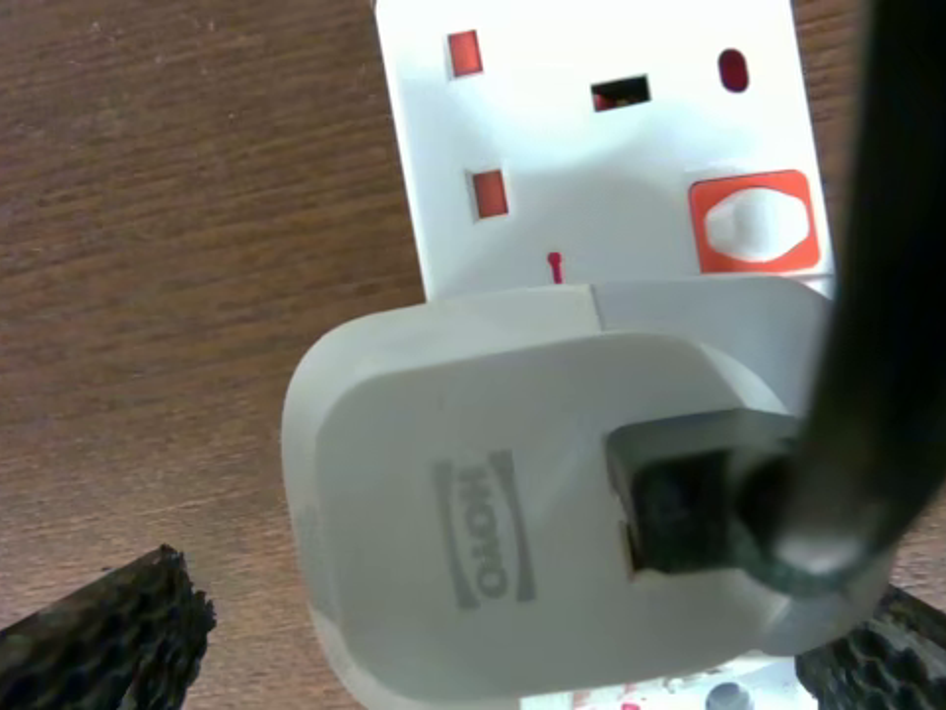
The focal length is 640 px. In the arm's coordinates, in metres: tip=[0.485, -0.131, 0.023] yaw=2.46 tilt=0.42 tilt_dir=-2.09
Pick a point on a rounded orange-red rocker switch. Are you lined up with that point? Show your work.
Rounded orange-red rocker switch: at (749, 223)
Going straight down, the gripper lands at: (503, 587)
Error right in the picture ≈ 0.039 m
Error up in the picture ≈ 0.056 m
Picture right, in the arm's axes = (cos(yaw), sin(yaw)) = (cos(2.46), sin(2.46)) = (-0.777, 0.630)
Picture up, in the arm's axes = (-sin(yaw), cos(yaw)) = (-0.630, -0.777)
Move = error right × picture right + error up × picture up = 0.039 × (-0.777, 0.630) + 0.056 × (-0.630, -0.777) = (-0.066, -0.019) m
New position = tip + move = (0.485, -0.131) + (-0.066, -0.019) = (0.419, -0.150) m
Distance to move = √((-0.066)² + (-0.019)²) = 0.069 m
Lined up (within 0.02 m)? 0.069 ≥ 0.02, so no
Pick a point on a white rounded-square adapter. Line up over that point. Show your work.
White rounded-square adapter: at (470, 434)
Going straight down, the gripper lands at: (503, 587)
Error right in the picture ≈ -0.002 m
Error up in the picture ≈ 0.025 m
Picture right, in the arm's axes = (cos(yaw), sin(yaw)) = (cos(2.46), sin(2.46)) = (-0.777, 0.630)
Picture up, in the arm's axes = (-sin(yaw), cos(yaw)) = (-0.630, -0.777)
Move = error right × picture right + error up × picture up = -0.002 × (-0.777, 0.630) + 0.025 × (-0.630, -0.777) = (-0.014, -0.021) m
New position = tip + move = (0.485, -0.131) + (-0.014, -0.021) = (0.471, -0.152) m
Distance to move = √((-0.014)² + (-0.021)²) = 0.025 m
Lined up before moving (within 0.02 m)? 0.025 ≥ 0.02, so no
